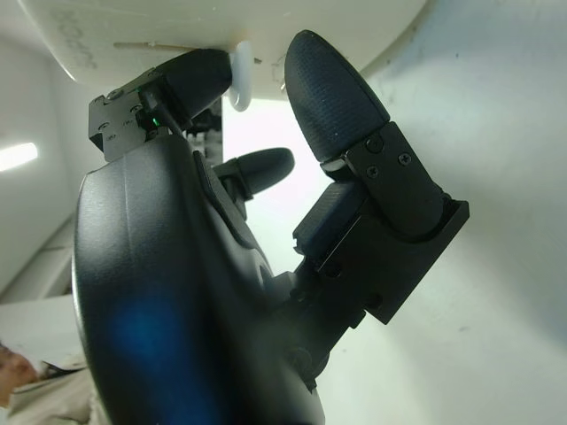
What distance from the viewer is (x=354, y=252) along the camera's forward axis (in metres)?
0.074

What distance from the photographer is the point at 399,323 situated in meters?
0.168

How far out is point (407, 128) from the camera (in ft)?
0.489

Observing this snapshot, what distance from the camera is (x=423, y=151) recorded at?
142 mm

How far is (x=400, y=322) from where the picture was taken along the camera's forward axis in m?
0.167

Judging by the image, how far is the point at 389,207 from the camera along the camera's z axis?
74 millimetres

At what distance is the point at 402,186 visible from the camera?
7.4 centimetres

